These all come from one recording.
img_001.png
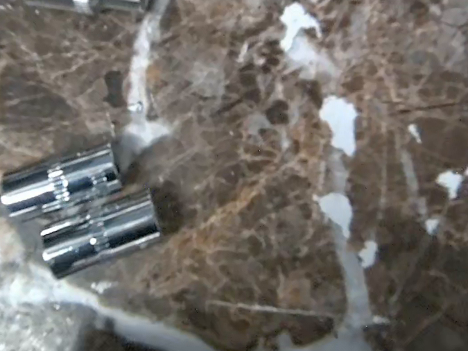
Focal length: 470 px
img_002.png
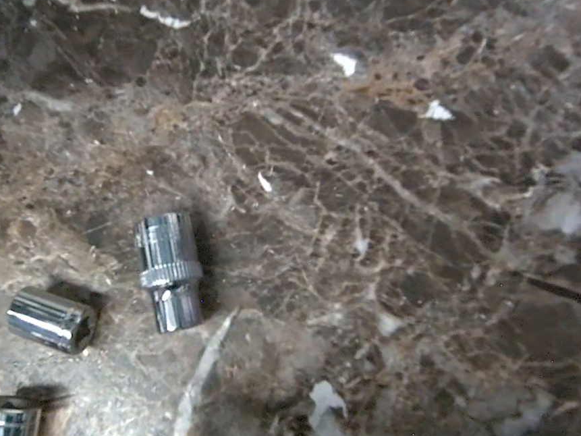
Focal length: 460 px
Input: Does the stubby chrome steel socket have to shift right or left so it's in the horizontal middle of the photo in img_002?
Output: Right
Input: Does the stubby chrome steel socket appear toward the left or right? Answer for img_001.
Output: Left
